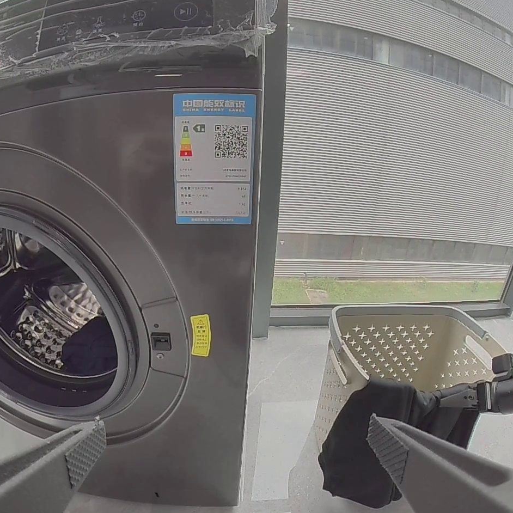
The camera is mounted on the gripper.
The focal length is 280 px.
- the label at (211, 124)_width: 6.6 cm
- the basket at (433, 348) distance from the grey washing machine at (59, 159): 86.1 cm
- the label at (211, 124) z-depth: 20.9 cm
- the basket z-depth: 64.3 cm
